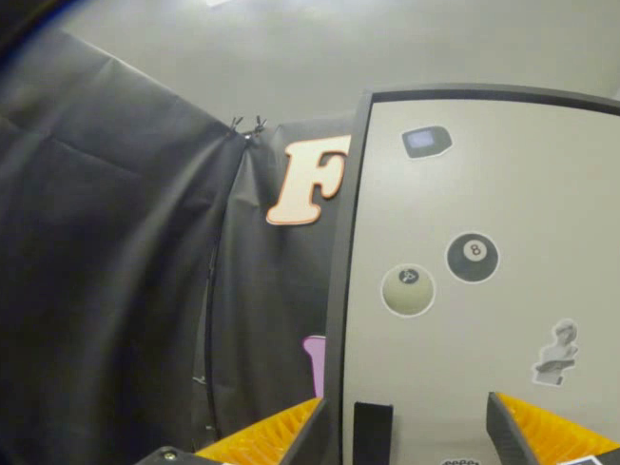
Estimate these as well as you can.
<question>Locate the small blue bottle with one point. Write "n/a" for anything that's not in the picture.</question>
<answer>n/a</answer>
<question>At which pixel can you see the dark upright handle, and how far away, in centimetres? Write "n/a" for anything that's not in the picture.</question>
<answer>(372, 457), 17.2 cm</answer>
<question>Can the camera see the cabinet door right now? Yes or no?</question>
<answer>Yes</answer>
